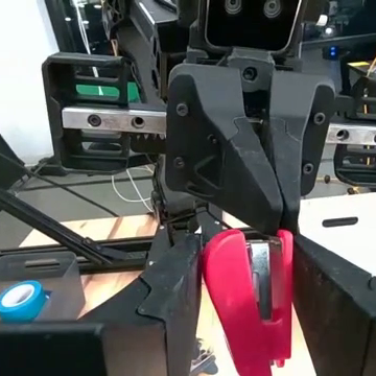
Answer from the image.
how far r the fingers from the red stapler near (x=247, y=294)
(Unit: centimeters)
1.9 cm
